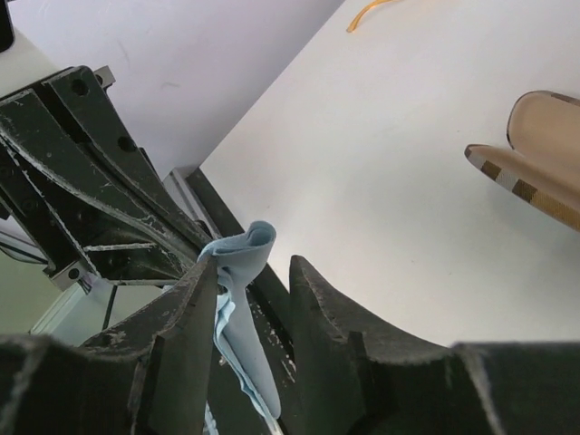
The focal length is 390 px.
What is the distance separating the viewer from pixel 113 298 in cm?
68.3

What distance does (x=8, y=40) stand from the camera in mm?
164

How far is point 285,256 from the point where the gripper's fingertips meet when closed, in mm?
349

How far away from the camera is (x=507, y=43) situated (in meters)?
0.451

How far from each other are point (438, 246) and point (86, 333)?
0.633 metres

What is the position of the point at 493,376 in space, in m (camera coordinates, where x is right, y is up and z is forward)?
(0.017, -0.013, 0.033)

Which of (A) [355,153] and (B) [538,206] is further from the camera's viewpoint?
(A) [355,153]

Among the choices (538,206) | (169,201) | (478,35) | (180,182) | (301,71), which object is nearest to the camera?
(169,201)

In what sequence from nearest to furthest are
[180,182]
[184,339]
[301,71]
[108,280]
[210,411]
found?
[184,339], [108,280], [210,411], [301,71], [180,182]

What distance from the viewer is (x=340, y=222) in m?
0.469

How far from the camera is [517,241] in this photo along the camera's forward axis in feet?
1.138

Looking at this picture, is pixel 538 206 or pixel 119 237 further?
pixel 538 206

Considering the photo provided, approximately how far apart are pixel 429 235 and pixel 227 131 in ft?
1.681

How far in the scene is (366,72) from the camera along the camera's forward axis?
57.1 cm

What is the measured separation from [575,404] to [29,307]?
119.4cm

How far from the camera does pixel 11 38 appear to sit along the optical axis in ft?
0.540

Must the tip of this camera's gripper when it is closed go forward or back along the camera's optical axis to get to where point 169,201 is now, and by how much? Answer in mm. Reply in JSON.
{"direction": "forward", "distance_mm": 25}

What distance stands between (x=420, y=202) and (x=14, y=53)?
36.8 cm

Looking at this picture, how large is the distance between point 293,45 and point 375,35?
8.44 inches

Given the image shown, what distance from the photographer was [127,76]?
652 millimetres

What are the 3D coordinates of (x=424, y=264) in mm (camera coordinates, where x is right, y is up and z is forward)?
(127, -45, 384)

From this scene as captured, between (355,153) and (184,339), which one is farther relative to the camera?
(355,153)

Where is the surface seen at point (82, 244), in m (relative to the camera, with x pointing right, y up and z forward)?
(-0.104, -0.013, 0.186)

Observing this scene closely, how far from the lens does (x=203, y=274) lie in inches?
4.61

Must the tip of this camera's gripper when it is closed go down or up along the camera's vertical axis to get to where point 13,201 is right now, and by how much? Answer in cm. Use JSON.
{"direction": "up", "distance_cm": 2.5}

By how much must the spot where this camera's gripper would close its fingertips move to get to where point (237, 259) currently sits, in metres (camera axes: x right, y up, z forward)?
(-0.006, 0.001, 0.001)

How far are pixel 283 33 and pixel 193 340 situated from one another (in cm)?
76.6
